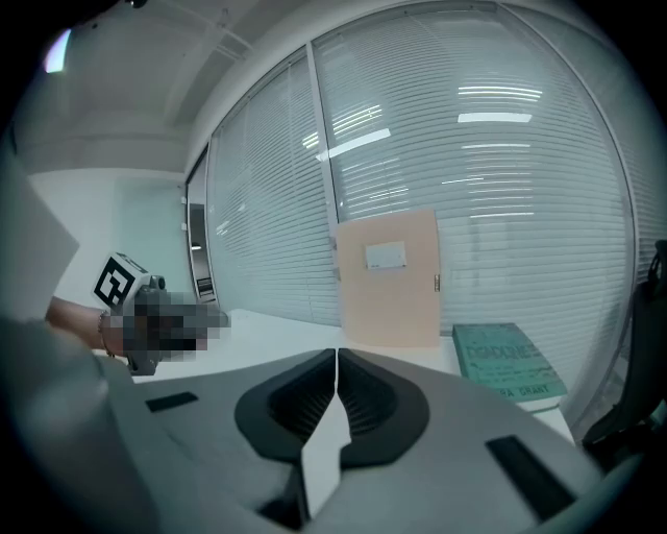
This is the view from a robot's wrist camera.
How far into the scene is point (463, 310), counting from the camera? About 0.334 m
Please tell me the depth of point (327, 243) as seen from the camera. About 0.519 m
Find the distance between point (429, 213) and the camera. About 0.290 m
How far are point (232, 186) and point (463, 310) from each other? About 1.204 m
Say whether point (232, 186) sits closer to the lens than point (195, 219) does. Yep
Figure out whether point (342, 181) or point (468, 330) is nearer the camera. Point (468, 330)
